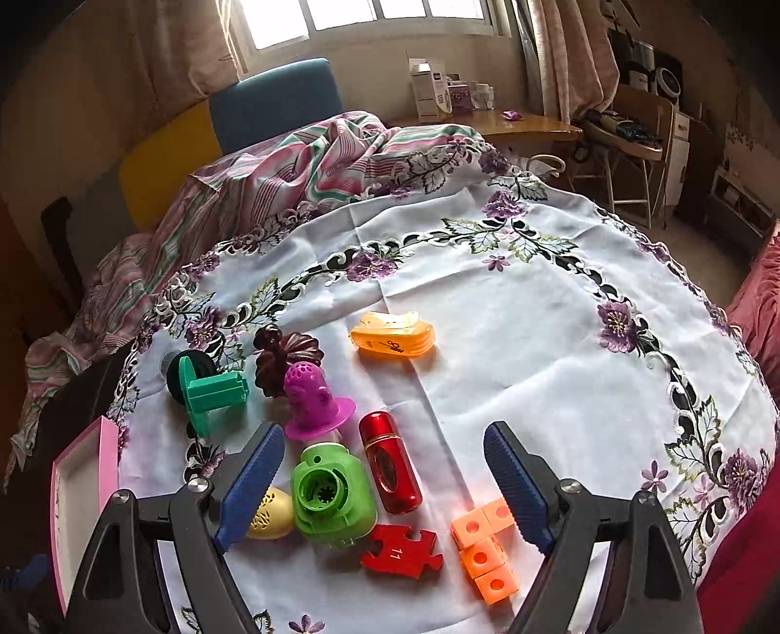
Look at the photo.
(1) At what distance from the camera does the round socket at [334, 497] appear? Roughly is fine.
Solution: Close to 0.15m.
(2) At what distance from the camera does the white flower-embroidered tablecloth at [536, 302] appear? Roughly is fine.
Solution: Close to 0.26m.
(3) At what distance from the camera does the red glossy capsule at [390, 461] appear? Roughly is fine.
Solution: Close to 0.18m.
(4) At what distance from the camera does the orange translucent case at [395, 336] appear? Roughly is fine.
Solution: Close to 0.24m.
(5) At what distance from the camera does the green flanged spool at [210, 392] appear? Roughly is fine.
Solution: Close to 0.23m.
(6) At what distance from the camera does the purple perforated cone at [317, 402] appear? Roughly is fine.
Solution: Close to 0.20m.
